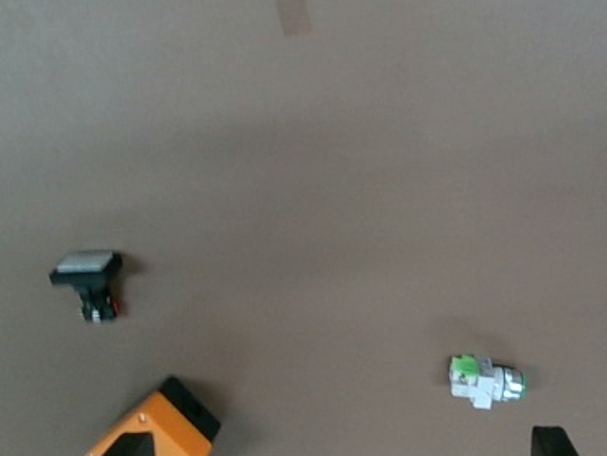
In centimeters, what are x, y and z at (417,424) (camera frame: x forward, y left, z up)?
(58.6, -10.6, -18.1)

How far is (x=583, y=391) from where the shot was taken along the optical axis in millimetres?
548

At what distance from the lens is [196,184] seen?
0.55 meters

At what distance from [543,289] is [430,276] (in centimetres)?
9.8

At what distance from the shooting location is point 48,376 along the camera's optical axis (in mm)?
640

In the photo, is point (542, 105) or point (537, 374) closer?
point (542, 105)

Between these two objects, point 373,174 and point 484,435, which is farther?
point 484,435

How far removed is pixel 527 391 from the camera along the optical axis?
1.828 feet

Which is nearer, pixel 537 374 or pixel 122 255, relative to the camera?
pixel 537 374

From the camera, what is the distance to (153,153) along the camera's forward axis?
1.809ft

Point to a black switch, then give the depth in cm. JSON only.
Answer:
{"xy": [87, 279], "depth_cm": 56.2}

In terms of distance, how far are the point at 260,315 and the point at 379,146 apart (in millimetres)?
187

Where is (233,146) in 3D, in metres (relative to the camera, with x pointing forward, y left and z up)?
(0.537, 0.056, 0.068)

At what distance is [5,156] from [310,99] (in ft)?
0.89

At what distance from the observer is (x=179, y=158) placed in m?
0.55

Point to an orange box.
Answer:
[161, 435]

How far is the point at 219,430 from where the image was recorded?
0.62 meters

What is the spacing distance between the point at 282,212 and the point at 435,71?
0.567 ft

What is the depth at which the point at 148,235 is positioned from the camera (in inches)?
22.67
